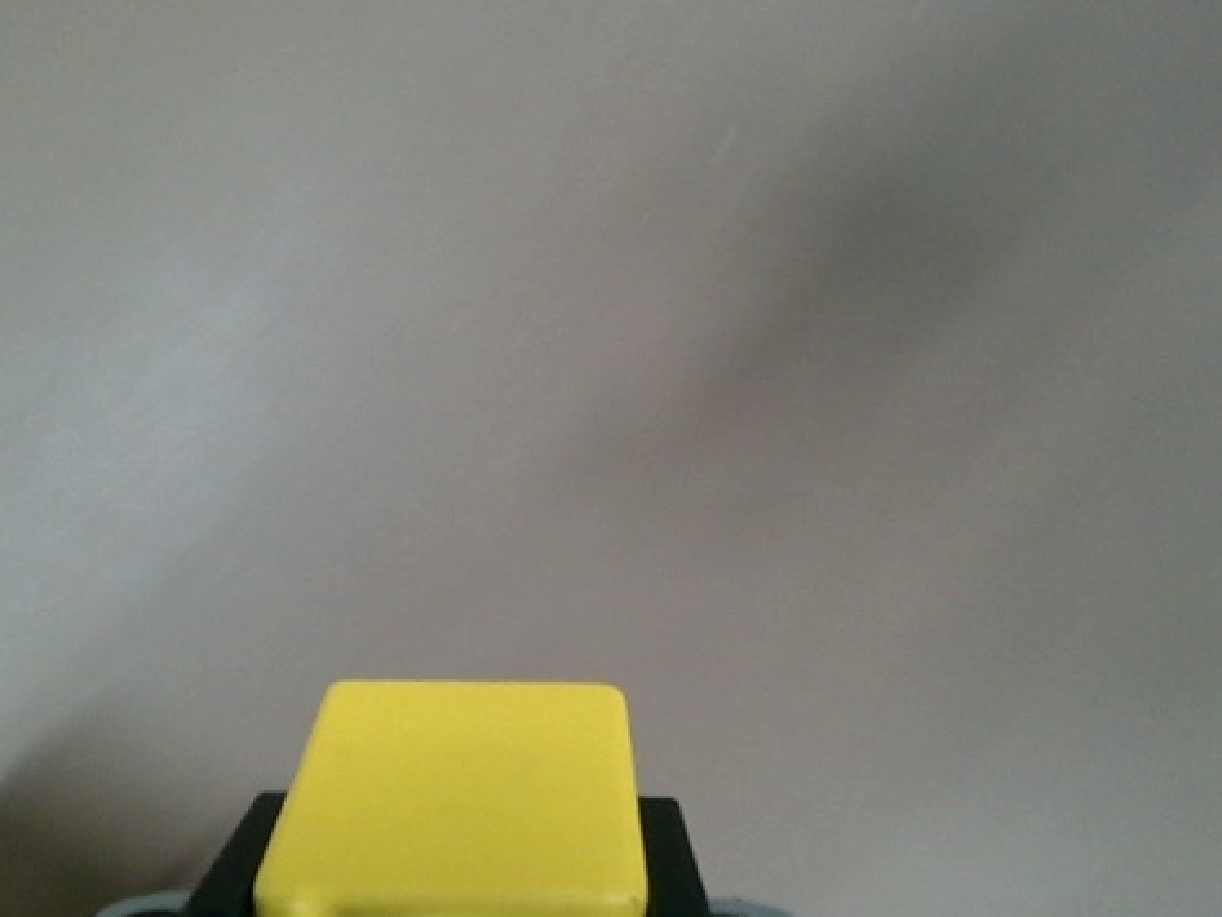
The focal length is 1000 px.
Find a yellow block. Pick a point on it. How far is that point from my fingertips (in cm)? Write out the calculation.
Where the fingertips would meet: at (472, 853), depth ≈ 16.4 cm
Yellow block: at (455, 866), depth ≈ 13.0 cm
Ahead = object depth − fingertip depth = 13.0 − 16.4 = -3.4 cm
Right of the fingertips ≈ 0.0 cm
Down from the fingertips ≈ -1.0 cm
Total distance = √(ahead² + right² + down²) = √((-3.4)² + 0.0² + (-1.0)²) = 3.5 cm
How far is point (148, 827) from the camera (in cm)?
49.2
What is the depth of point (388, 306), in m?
0.43
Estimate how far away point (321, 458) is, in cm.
44.6
